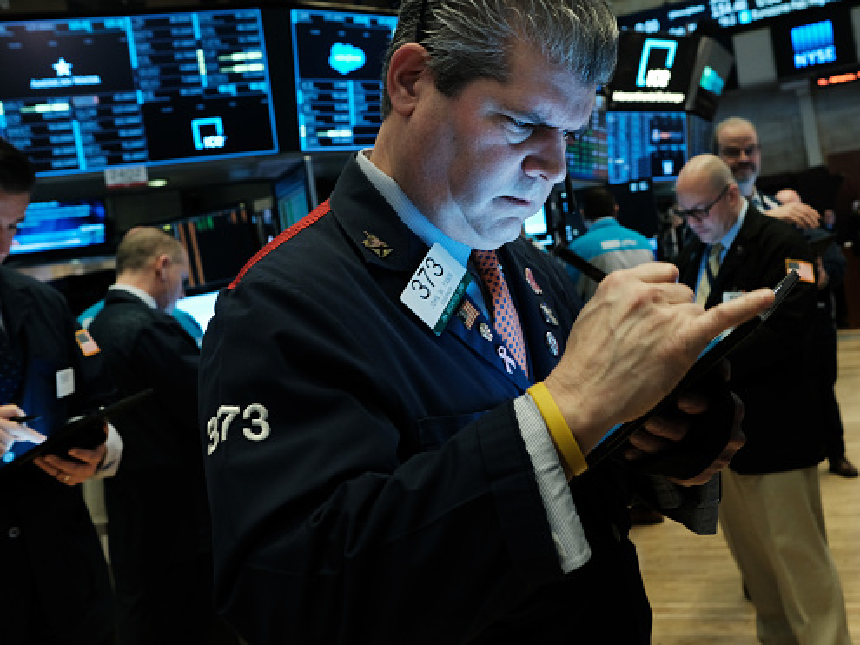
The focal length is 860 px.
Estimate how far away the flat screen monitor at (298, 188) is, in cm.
425.0
